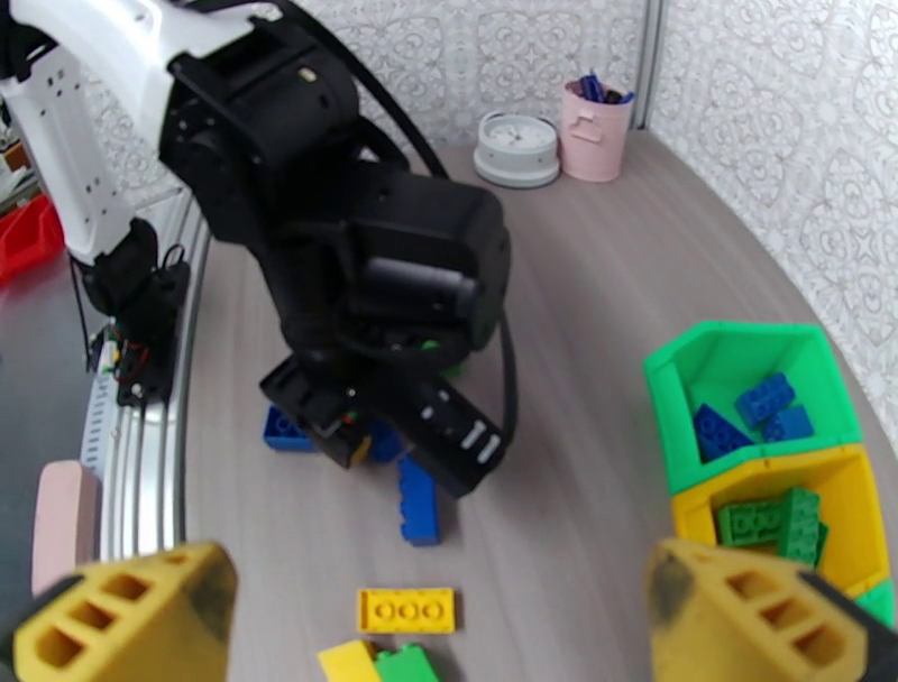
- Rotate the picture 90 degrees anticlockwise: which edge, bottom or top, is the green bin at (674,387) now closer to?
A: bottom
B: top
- B
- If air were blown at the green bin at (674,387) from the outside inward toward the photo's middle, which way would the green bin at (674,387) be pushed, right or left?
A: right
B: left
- B
